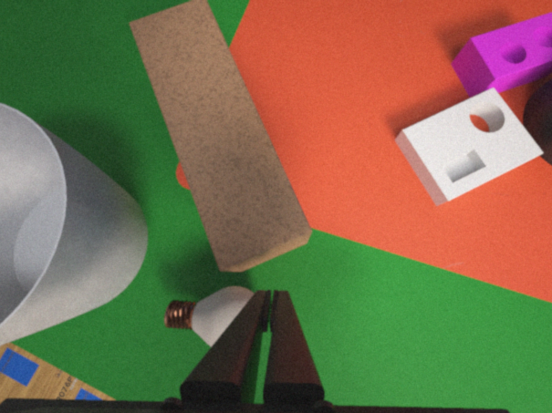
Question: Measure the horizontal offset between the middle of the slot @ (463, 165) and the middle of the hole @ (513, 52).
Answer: About 0.094 m

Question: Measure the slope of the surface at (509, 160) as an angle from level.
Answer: About 0 degrees

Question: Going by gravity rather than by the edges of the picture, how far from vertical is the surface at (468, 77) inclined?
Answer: About 0 degrees

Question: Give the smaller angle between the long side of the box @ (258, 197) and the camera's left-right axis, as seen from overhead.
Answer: About 67 degrees

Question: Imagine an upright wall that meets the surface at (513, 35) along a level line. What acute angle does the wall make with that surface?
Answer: About 90 degrees

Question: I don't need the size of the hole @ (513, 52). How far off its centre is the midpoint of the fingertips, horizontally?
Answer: About 0.240 m

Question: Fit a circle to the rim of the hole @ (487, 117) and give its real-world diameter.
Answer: About 0.026 m

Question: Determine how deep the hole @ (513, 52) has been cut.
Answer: About 0.010 m

